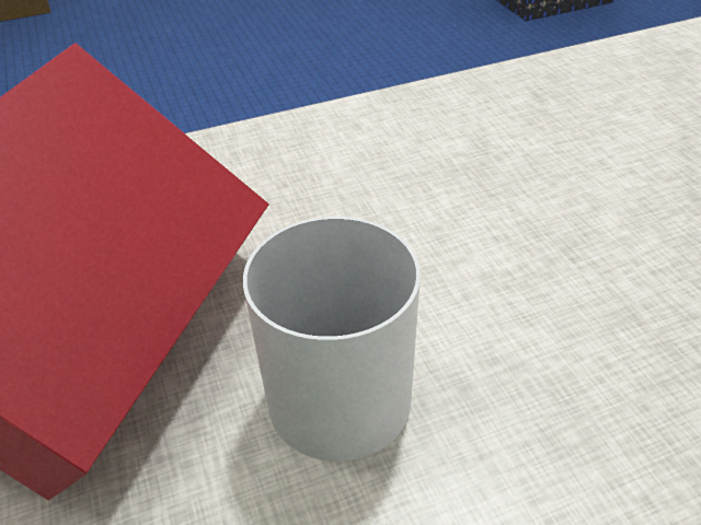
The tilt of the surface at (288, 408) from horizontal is 89°.
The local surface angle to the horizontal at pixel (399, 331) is 89°.
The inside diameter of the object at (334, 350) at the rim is 5.5 cm.
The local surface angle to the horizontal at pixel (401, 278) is 89°.
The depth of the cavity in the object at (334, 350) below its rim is 6.5 cm.
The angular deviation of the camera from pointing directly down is 47°.
